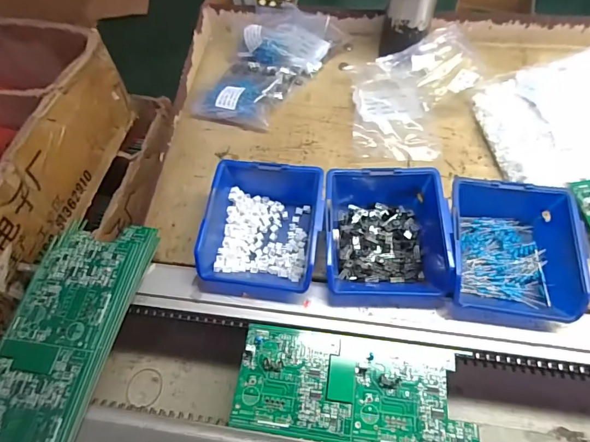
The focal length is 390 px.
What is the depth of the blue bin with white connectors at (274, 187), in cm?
42.1
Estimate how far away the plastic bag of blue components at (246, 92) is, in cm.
54.3
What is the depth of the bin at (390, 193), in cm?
41.1
